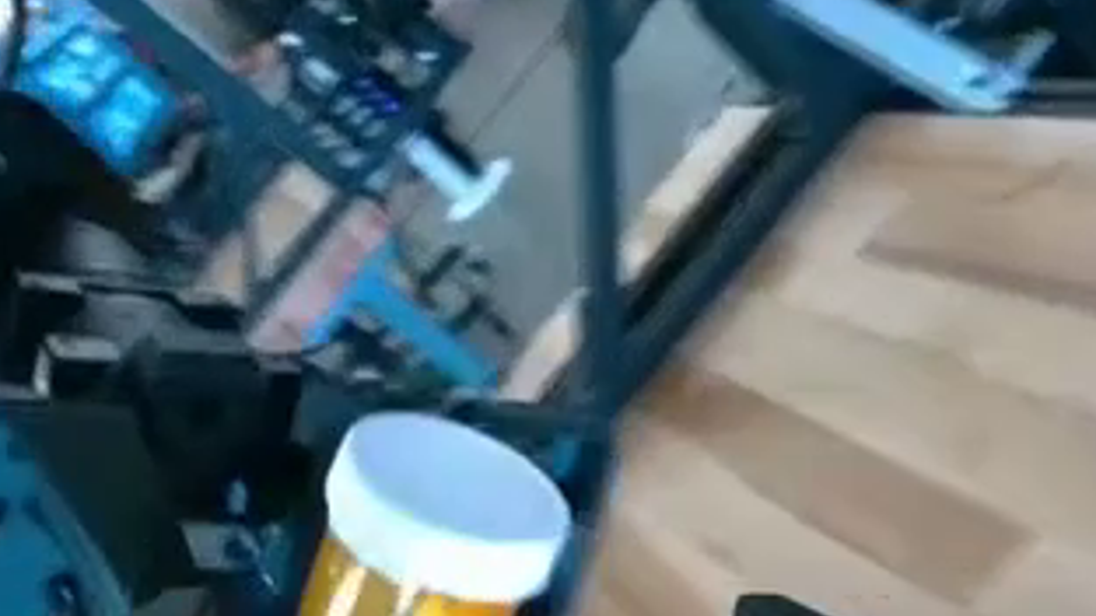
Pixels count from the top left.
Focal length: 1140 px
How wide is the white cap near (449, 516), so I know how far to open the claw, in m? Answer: About 0.029 m, judging by the image.
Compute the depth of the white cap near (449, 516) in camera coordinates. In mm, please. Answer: Around 133 mm.
